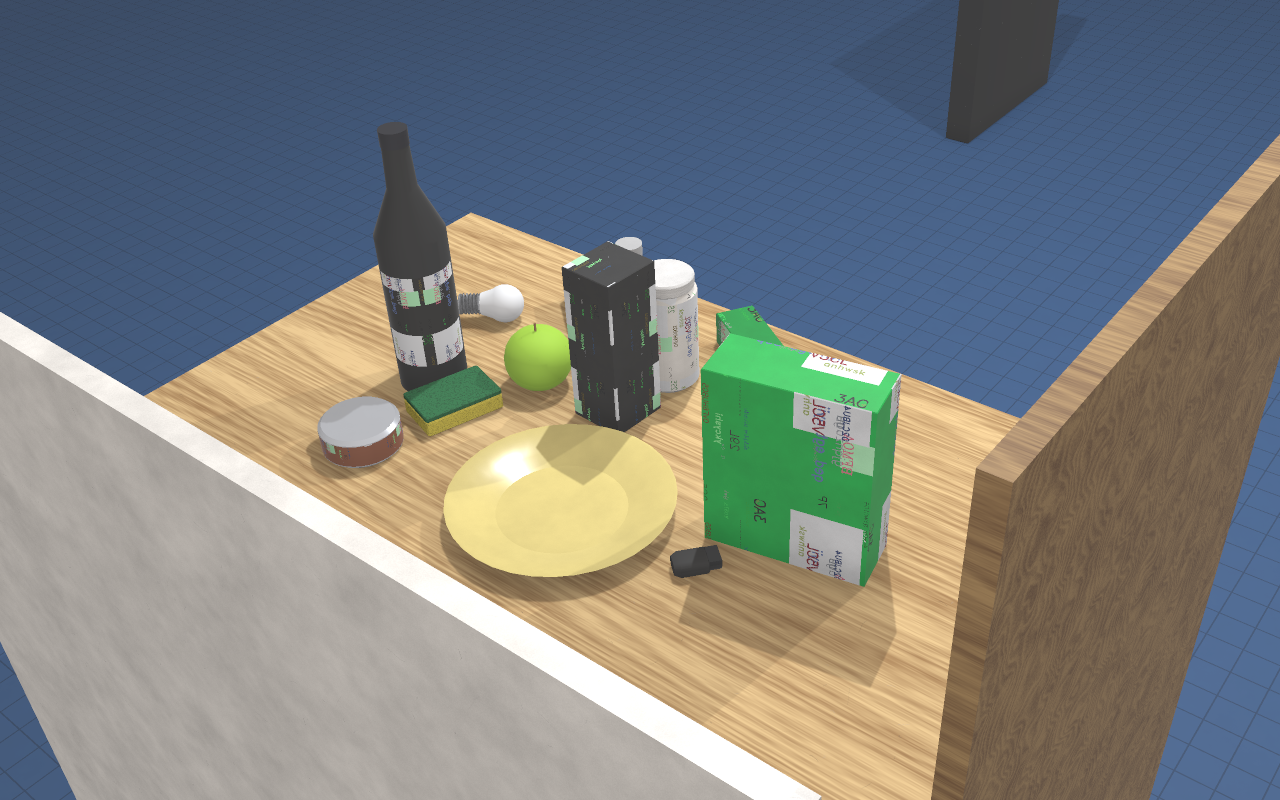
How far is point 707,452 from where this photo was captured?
116.7 centimetres

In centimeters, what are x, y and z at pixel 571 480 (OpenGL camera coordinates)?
(-6.8, -8.0, -130.3)

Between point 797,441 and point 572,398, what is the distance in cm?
37.7

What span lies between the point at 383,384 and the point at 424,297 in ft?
0.48

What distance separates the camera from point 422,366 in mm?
1415

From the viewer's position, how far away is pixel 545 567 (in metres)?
1.19

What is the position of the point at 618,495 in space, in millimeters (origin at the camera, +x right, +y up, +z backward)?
(-21, -94, -1281)

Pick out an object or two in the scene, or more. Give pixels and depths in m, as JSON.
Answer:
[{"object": "bulb", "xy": [493, 303], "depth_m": 1.526}, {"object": "box", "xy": [798, 456], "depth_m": 1.119}]

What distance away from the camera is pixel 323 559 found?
770mm

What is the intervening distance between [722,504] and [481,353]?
42.8cm

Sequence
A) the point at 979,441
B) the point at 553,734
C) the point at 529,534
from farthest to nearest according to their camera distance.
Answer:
the point at 979,441
the point at 529,534
the point at 553,734

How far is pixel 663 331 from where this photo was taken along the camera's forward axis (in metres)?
1.37

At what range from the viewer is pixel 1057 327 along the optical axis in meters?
2.60

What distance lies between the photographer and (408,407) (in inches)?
55.19

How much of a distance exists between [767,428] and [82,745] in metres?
0.87

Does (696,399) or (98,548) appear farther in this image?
(696,399)

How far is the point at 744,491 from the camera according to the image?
1173 millimetres

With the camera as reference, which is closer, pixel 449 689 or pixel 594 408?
pixel 449 689
